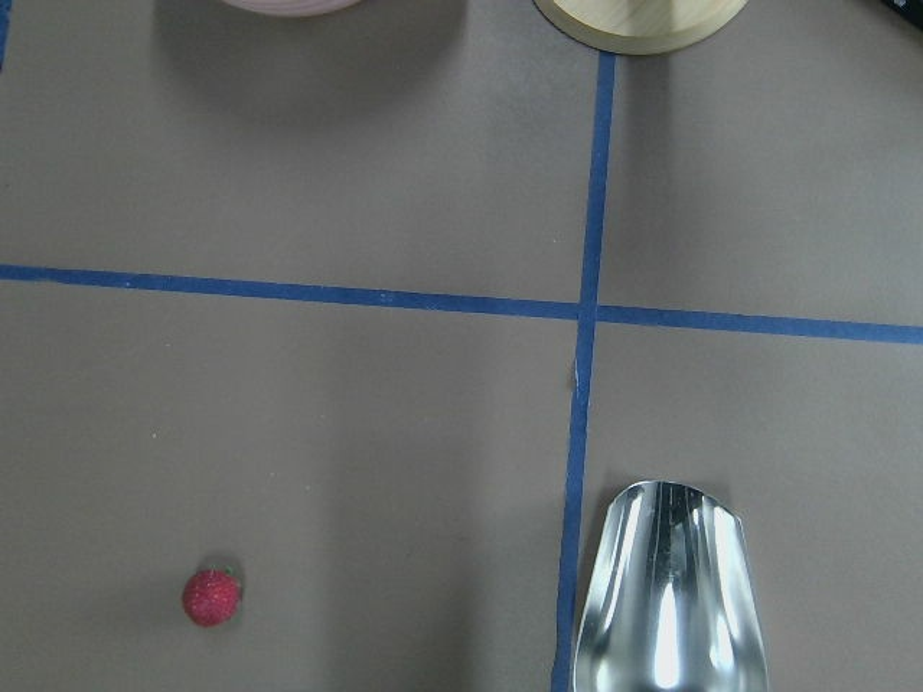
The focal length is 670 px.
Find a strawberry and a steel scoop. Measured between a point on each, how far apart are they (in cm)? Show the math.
Strawberry: pixel (212, 591), depth ≈ 38.0 cm
Steel scoop: pixel (668, 623), depth ≈ 35.6 cm
Difference in the image plane ≈ 25.2 cm
Depth difference = 38.0 - 35.6 = 2.4 cm
Straight-line distance = √(difference in the image plane² + depth difference²) = √(25.2² + 2.4²) = 25.3 cm
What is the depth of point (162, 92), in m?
0.427
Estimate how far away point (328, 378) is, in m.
0.404
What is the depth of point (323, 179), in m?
0.413
